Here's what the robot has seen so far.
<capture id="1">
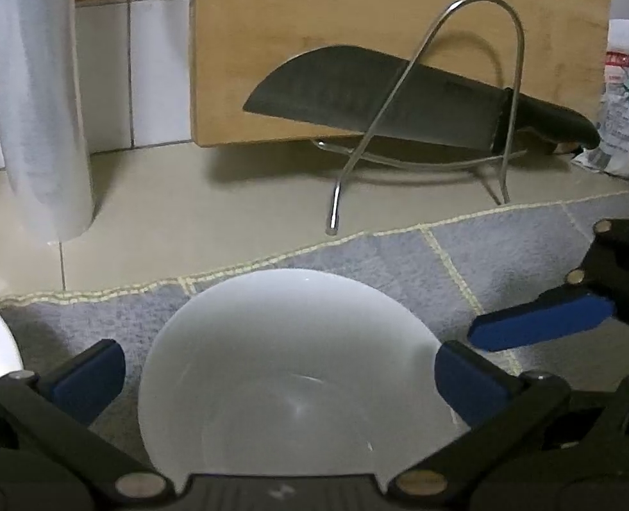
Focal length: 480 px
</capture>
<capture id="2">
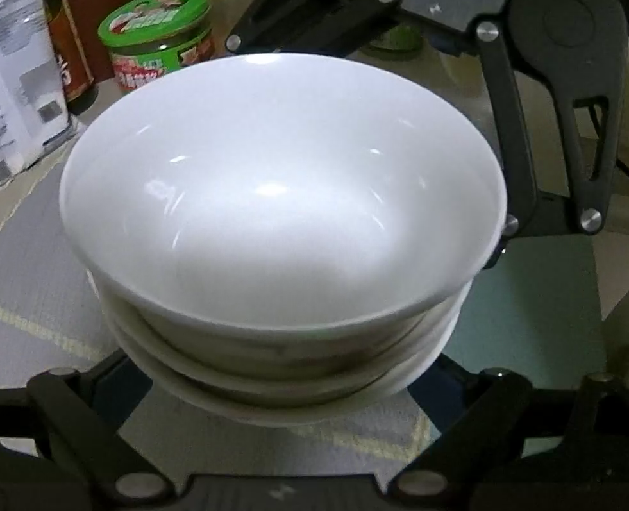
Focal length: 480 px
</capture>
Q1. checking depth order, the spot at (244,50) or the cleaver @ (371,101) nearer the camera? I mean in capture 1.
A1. the spot at (244,50)

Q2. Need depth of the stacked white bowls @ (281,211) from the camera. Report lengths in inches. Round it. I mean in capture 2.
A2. 6 inches

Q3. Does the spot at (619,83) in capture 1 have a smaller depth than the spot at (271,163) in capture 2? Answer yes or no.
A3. no

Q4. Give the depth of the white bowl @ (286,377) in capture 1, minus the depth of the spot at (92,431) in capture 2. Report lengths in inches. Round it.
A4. 5 inches

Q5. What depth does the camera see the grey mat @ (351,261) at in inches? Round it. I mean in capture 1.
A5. 10 inches

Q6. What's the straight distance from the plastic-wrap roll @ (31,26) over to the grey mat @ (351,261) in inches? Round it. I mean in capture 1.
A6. 8 inches

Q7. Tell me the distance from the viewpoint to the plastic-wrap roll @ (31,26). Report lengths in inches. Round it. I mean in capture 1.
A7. 6 inches

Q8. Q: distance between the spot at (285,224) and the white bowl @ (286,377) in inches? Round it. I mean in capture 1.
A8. 5 inches

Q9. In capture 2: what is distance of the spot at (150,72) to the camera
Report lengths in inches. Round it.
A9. 14 inches

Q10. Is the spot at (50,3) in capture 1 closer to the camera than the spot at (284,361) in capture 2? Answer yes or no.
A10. no

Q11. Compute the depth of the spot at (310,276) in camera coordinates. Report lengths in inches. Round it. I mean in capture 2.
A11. 6 inches

